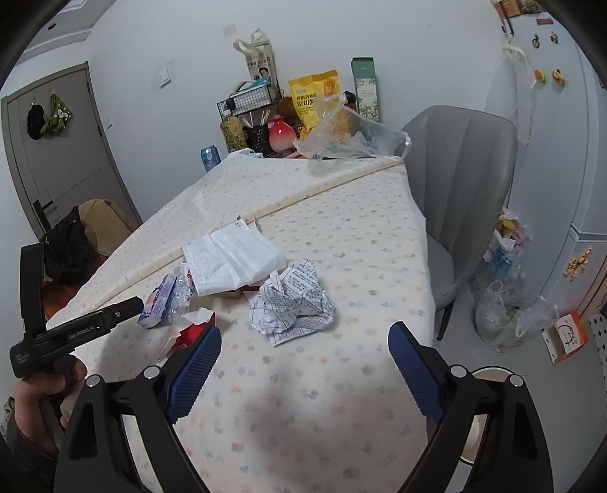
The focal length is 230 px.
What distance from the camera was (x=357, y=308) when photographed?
223 millimetres

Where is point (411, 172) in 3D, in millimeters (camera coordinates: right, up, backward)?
(376, 308, -713)

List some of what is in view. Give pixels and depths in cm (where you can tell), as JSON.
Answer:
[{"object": "clear plastic bag", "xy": [342, 142]}, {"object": "white face mask", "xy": [231, 258], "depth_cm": 25.5}, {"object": "crumpled printed paper", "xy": [292, 303], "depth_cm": 18.0}, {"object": "fridge", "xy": [569, 152]}, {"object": "tissue pack", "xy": [159, 302], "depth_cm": 24.5}, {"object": "grey chair", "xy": [455, 190], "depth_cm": 58.6}]

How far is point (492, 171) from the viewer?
39.5 centimetres

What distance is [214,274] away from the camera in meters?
0.236

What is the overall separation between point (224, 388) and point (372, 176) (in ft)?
1.552

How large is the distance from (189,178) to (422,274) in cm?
144.6

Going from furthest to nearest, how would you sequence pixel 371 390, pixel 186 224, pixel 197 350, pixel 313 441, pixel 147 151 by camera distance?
1. pixel 147 151
2. pixel 186 224
3. pixel 371 390
4. pixel 313 441
5. pixel 197 350

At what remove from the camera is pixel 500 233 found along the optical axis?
0.815m

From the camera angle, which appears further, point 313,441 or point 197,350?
point 313,441

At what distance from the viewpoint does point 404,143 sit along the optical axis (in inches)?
16.23

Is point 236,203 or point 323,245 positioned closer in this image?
point 323,245

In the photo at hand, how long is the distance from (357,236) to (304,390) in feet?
0.702

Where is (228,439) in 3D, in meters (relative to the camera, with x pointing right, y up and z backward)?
(-0.061, -0.145, -0.140)

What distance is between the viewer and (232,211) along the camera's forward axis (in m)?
0.463

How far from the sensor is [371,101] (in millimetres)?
748

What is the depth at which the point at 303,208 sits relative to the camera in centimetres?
41.1

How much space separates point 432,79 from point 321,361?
3.618 feet
